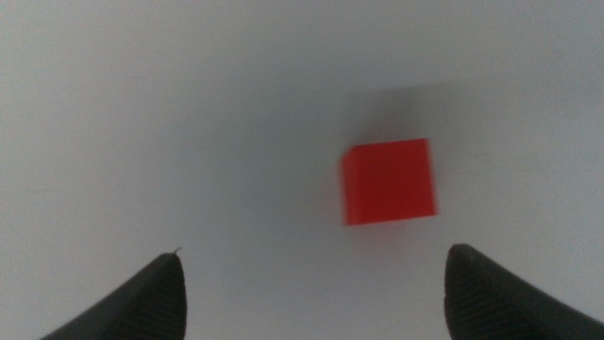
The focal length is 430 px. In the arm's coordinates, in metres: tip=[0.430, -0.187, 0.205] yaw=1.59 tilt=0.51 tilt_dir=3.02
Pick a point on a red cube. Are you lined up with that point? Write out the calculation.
Red cube: pixel (389, 187)
Going straight down, the gripper lands at: (292, 245)
Gap right in the image ≈ 0.059 m
Gap up in the image ≈ 0.035 m
Image right, in the arm's axes = (cos(yaw), sin(yaw)) = (cos(1.59), sin(1.59)) = (-0.019, 1.000)
Image up, in the arm's axes = (-sin(yaw), cos(yaw)) = (-1.000, -0.019)
Move = gap right × image right + gap up × image up = 0.059 × (-0.019, 1.000) + 0.035 × (-1.000, -0.019) = (-0.036, 0.058) m
New position = tip + move = (0.430, -0.187) + (-0.036, 0.058) = (0.394, -0.129) m
Length of the move = √((-0.036)² + 0.058²) = 0.068 m
Lined up (within 0.02 m)? 0.068 ≥ 0.02, so no
